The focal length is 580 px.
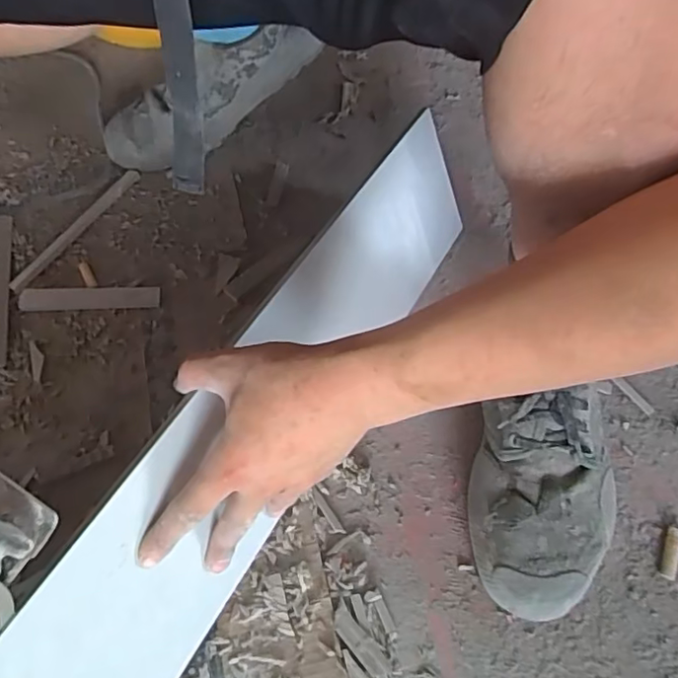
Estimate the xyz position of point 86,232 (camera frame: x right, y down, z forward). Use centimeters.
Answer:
(-25.1, -10.5, 57.1)

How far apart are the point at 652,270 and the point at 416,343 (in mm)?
97

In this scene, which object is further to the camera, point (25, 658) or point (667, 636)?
point (667, 636)

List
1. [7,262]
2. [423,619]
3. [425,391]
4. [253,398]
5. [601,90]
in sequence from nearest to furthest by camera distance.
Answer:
[601,90] < [425,391] < [253,398] < [423,619] < [7,262]

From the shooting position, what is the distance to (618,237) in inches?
9.00

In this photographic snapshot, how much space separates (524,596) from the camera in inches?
14.77

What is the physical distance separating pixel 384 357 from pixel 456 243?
34.0cm

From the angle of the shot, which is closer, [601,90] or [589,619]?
[601,90]

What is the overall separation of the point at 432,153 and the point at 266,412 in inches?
13.20

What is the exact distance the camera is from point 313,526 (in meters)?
0.42

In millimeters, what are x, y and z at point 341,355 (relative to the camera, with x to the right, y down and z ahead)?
(1, 9, 289)

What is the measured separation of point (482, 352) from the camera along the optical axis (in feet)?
0.83

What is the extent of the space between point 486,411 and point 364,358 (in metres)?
0.19

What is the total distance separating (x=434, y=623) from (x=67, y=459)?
30.1 centimetres

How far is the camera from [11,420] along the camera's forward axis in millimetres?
452

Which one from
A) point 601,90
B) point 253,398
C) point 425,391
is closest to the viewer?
point 601,90

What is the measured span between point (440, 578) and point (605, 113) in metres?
0.32

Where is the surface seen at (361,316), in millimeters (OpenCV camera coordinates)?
(18, -18, 469)

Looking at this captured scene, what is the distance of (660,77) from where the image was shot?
205 millimetres

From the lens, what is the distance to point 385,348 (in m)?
0.28

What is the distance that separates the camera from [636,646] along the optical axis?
394 millimetres

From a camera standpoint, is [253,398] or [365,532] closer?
[253,398]

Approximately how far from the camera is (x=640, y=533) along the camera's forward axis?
0.43 meters
